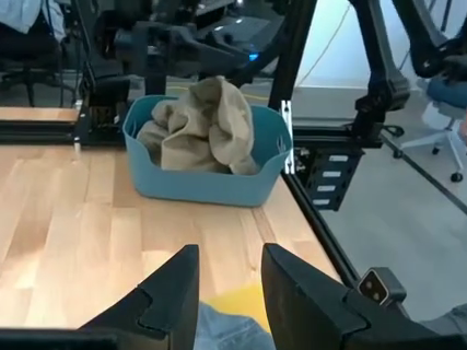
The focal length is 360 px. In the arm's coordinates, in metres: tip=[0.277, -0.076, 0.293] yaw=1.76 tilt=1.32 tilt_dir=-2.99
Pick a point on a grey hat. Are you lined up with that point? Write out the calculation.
Grey hat: pixel (221, 349)
Where the gripper would land if it went straight down: below the image
Gap right in the image ≈ 0.020 m
Gap up in the image ≈ 0.040 m
Image right, in the arm's axes = (cos(yaw), sin(yaw)) = (cos(1.76), sin(1.76)) = (-0.188, 0.982)
Image up, in the arm's axes = (-sin(yaw), cos(yaw)) = (-0.982, -0.188)
Move = gap right × image right + gap up × image up = 0.020 × (-0.188, 0.982) + 0.040 × (-0.982, -0.188) = (-0.043, 0.012) m
New position = tip + move = (0.277, -0.076) + (-0.043, 0.012) = (0.234, -0.064) m
Distance to move = √((-0.043)² + 0.012²) = 0.045 m
Lined up (within 0.02 m)? 0.045 ≥ 0.02, so no
